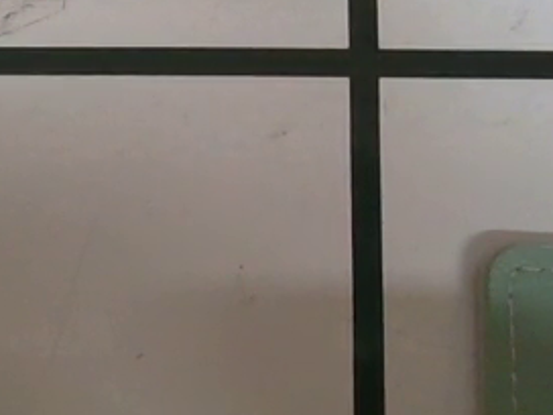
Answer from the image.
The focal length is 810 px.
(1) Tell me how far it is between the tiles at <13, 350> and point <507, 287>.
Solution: about 6.4 cm
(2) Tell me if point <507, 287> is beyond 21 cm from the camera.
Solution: no
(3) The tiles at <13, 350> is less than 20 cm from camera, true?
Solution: yes
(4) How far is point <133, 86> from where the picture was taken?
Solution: about 10.7 cm
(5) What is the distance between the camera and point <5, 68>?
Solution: about 10.6 cm
